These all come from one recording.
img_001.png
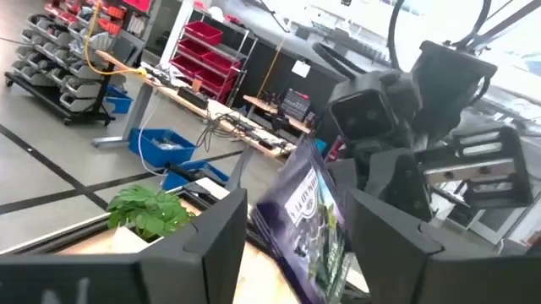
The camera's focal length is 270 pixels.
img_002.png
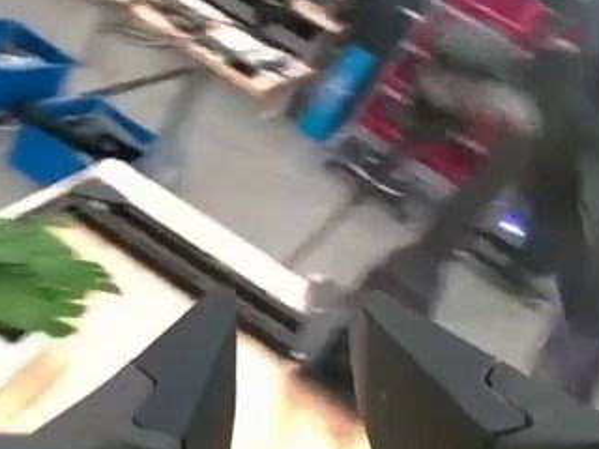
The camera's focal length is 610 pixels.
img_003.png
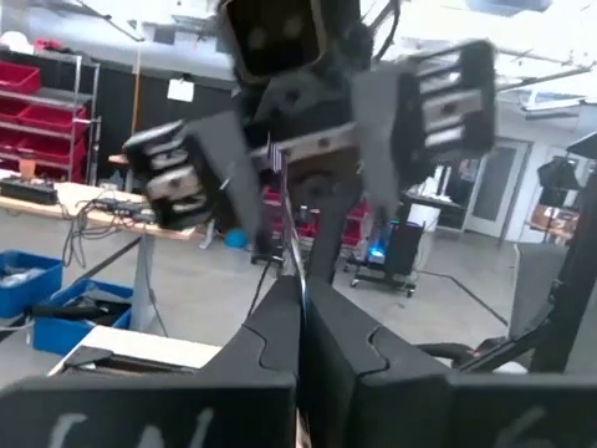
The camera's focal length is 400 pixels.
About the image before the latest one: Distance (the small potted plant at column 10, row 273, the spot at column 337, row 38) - 413 centimetres
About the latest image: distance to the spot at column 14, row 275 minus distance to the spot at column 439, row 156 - 221 centimetres
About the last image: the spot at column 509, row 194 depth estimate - 511 centimetres
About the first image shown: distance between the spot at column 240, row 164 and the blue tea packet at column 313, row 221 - 222 centimetres
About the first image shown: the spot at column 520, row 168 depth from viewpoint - 17 centimetres
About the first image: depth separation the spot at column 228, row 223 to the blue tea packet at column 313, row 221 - 6 centimetres
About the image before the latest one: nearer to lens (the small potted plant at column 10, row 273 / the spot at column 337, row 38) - the small potted plant at column 10, row 273
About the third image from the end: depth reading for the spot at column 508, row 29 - 206 centimetres
